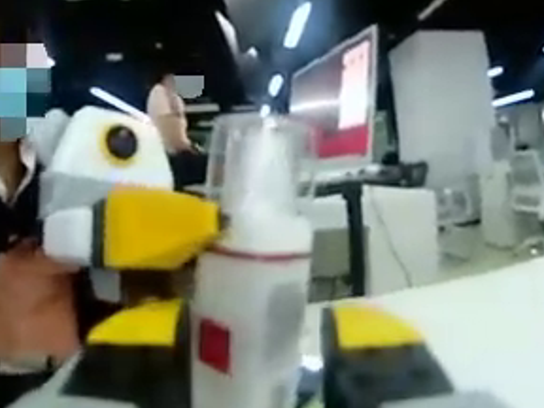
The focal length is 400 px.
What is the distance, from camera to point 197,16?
3796 millimetres

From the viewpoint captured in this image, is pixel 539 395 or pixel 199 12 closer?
pixel 539 395

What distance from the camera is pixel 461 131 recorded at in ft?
14.594

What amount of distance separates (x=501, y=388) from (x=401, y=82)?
5.179 metres

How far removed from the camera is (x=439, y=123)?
14.663 ft

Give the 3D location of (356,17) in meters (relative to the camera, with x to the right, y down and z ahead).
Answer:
(1.026, -2.178, 4.266)

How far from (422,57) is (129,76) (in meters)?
4.061

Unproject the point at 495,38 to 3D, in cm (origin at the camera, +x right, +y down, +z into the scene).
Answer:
(327.9, -223.2, 469.6)

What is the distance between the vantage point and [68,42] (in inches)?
159.54

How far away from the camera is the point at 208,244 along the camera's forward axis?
117 mm

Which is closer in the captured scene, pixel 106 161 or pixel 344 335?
pixel 344 335

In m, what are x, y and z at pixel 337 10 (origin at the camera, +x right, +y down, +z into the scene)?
(0.759, -2.158, 4.049)

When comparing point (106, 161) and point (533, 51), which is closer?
point (106, 161)

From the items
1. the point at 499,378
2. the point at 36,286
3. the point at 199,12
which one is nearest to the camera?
the point at 36,286

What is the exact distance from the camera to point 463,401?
66mm

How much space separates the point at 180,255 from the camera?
4.81 inches

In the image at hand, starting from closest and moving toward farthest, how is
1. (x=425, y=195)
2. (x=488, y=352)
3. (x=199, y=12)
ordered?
(x=488, y=352) → (x=425, y=195) → (x=199, y=12)

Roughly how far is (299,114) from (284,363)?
2.696 feet

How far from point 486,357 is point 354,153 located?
16.78 inches

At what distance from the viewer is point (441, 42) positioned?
445.0cm

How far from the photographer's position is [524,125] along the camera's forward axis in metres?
4.823

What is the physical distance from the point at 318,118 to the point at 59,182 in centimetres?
66.8

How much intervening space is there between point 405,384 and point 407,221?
2.031 m
